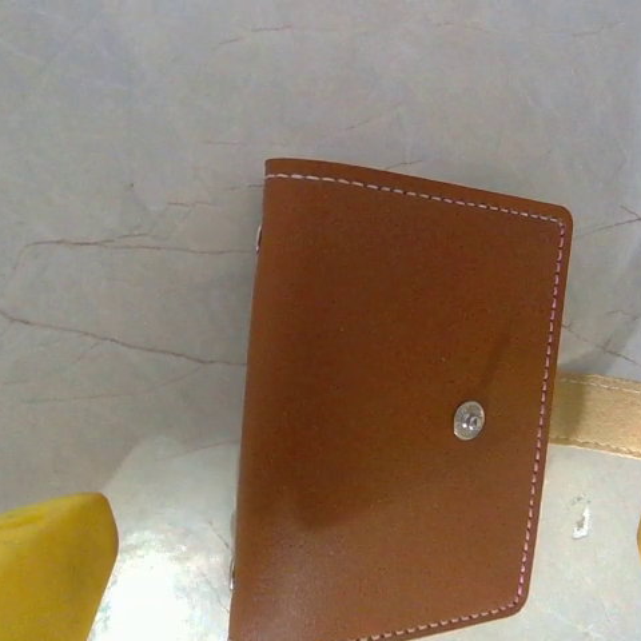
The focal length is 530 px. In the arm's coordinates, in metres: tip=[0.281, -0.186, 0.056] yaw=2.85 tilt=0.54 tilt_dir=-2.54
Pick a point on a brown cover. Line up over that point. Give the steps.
Brown cover: at (410, 293)
Going straight down, the gripper lands at: (343, 484)
Gap right in the image ≈ 0.015 m
Gap up in the image ≈ 0.040 m
Image right, in the arm's axes = (cos(yaw), sin(yaw)) = (cos(2.85), sin(2.85)) = (-0.958, 0.287)
Image up, in the arm's axes = (-sin(yaw), cos(yaw)) = (-0.287, -0.958)
Move = gap right × image right + gap up × image up = 0.015 × (-0.958, 0.287) + 0.040 × (-0.287, -0.958) = (-0.026, -0.034) m
New position = tip + move = (0.281, -0.186) + (-0.026, -0.034) = (0.255, -0.220) m
Distance to move = √((-0.026)² + (-0.034)²) = 0.043 m
Already lined up (within 0.02 m)? 0.043 ≥ 0.02, so no
